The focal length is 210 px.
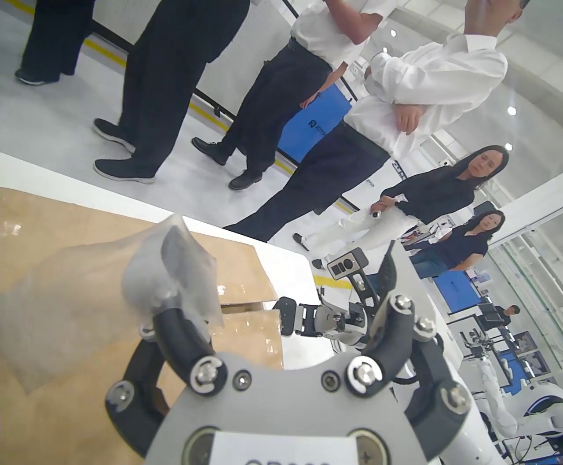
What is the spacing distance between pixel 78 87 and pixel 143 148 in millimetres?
784

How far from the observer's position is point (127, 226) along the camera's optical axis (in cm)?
23.6

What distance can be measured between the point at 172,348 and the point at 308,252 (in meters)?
2.012

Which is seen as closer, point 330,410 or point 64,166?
point 330,410

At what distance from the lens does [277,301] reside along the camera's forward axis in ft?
1.108

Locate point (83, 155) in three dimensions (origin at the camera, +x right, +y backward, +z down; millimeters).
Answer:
(-1011, -991, -387)

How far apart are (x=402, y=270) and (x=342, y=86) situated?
105.86 inches

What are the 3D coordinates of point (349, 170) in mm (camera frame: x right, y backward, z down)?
(283, -932, -278)

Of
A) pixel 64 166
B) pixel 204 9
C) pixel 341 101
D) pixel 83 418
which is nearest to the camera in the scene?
pixel 83 418

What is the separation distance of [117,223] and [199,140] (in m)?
1.706

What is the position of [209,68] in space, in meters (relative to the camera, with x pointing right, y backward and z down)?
(-0.662, -1.758, -1.432)

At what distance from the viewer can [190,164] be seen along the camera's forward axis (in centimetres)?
153.1

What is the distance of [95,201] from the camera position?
0.375 meters

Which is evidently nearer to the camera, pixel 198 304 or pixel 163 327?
pixel 163 327

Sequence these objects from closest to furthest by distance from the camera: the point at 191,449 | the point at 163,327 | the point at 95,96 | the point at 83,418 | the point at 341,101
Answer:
the point at 191,449 → the point at 163,327 → the point at 83,418 → the point at 95,96 → the point at 341,101

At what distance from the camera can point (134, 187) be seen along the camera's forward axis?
3.657 ft

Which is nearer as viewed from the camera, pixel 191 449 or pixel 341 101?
pixel 191 449

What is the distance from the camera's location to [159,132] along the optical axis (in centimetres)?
94.7

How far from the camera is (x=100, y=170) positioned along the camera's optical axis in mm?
994

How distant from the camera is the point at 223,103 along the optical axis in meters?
2.046

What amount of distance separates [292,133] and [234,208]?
1.361 meters

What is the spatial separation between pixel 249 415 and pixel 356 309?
0.279m

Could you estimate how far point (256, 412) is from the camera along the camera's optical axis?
5.1cm
